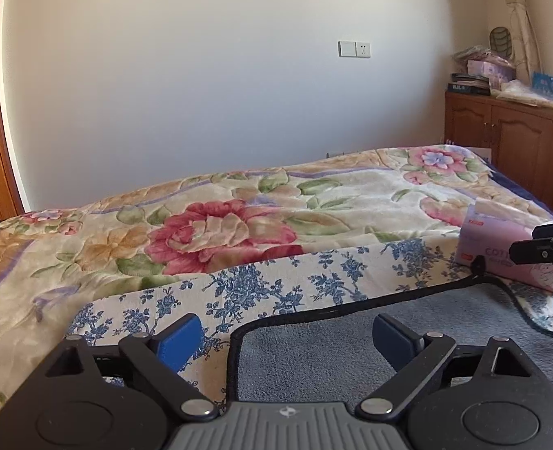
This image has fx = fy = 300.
Check: pixel column 531, row 266 nearer than 0.1 metres to camera? True or false?
Answer:
false
For this image, determine the depth of pixel column 253, row 279. Tell me briefly.
Answer:
Looks like 0.358 metres.
Pixel column 85, row 270 is how far from the camera? Tell me briefly.
Answer:
The camera is 0.449 metres from pixel column 85, row 270.
How far is pixel column 85, row 270 located from pixel column 253, row 279? Tell me briefly.
Answer:
That's roughly 0.320 metres.
Estimate depth: pixel column 139, row 163. Tell me briefly.
Answer:
It's about 1.427 metres away.
Who is nearer to the camera, pixel column 412, row 305 or pixel column 435, row 72? Tell me briefly.
Answer:
The closer one is pixel column 412, row 305.
Please report the distance between the lens and pixel column 203, row 222. Tell me briefly.
Answer:
The depth is 0.573 metres.
